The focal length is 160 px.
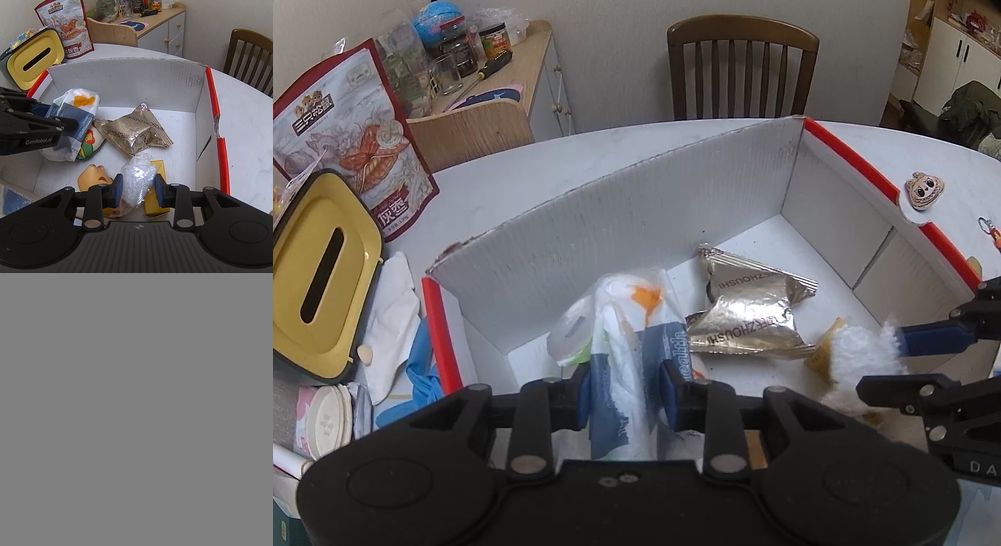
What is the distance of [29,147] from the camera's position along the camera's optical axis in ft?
0.368

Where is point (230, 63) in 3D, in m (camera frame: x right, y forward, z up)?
(0.550, 0.732, 0.436)

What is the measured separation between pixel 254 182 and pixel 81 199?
269 mm

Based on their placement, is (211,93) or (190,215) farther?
(211,93)

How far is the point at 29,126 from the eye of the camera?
11.8 cm

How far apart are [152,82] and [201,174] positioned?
0.162 m

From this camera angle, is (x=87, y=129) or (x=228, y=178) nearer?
(x=228, y=178)

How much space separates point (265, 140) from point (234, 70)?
2.481 ft

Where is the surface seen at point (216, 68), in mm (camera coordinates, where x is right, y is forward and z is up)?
(563, 938, 490)

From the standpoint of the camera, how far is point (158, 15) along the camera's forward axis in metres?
0.587

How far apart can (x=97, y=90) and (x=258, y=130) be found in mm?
336

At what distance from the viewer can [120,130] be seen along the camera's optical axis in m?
0.232

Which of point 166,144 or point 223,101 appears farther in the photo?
point 223,101

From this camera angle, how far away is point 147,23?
0.513m

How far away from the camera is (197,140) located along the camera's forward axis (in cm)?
24.3

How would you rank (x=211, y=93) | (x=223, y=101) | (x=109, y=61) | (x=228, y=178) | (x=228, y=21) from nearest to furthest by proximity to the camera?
(x=228, y=178) < (x=211, y=93) < (x=109, y=61) < (x=223, y=101) < (x=228, y=21)

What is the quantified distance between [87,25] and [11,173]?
0.442 m

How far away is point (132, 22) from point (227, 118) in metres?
0.535

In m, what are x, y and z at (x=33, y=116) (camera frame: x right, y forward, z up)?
(-0.102, 0.130, 0.020)

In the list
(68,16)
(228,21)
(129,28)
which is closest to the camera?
(68,16)

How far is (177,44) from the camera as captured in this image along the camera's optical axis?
800 millimetres

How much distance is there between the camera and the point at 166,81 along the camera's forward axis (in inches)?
9.47

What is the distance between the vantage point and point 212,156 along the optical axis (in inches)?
6.20
